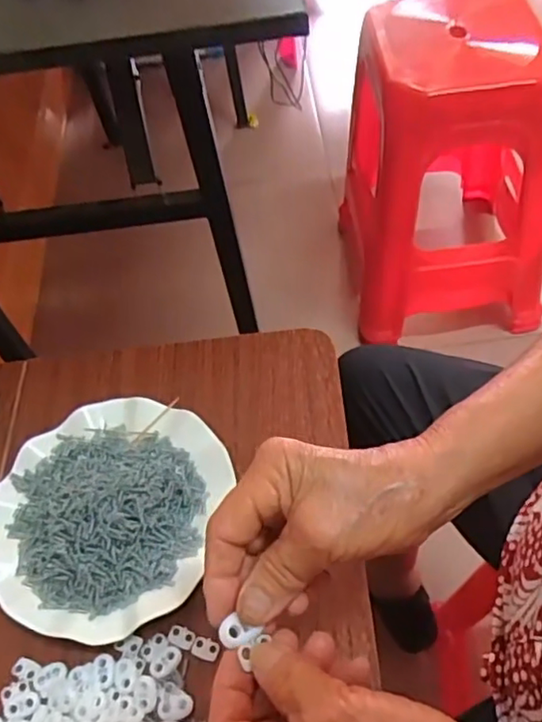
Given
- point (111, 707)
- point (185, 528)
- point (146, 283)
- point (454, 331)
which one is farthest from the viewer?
point (146, 283)

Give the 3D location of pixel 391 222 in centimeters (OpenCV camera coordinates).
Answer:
(20.1, -22.7, 102.3)

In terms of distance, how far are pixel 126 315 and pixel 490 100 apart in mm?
1201

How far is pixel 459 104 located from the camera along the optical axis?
34.94 inches

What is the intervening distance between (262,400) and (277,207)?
4.390 feet

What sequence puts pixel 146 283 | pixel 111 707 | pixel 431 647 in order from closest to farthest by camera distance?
pixel 111 707 → pixel 431 647 → pixel 146 283

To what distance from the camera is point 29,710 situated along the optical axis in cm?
40.9

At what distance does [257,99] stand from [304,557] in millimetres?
1629

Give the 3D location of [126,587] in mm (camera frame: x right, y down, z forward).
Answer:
(-99, 159, 433)

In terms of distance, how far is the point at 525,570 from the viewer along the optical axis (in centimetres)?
34.2

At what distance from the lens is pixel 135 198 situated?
2.543 ft

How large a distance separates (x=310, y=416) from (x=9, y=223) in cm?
48.2

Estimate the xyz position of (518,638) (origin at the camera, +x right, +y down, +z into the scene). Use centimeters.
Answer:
(13.6, 15.3, 32.2)

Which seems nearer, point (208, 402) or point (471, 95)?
point (208, 402)

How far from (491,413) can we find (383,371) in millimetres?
300

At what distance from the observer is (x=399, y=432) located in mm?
562

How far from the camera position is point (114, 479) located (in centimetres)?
46.4

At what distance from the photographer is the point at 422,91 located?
2.921 feet

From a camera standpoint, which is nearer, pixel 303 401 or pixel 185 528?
pixel 185 528

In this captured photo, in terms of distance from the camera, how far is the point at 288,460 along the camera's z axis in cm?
27.8

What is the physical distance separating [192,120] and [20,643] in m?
0.531

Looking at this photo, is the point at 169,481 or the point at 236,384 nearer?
the point at 169,481

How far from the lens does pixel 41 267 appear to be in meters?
1.633
